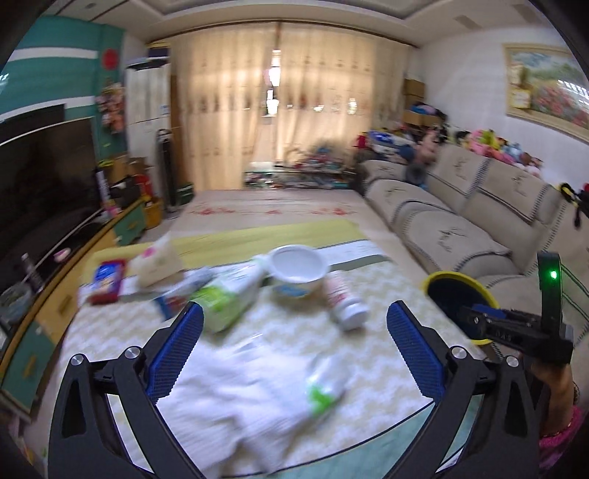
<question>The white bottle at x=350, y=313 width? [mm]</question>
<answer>38</answer>
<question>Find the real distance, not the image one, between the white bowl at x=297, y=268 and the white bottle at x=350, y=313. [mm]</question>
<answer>115</answer>
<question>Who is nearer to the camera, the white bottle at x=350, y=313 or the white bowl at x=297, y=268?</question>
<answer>white bottle</answer>
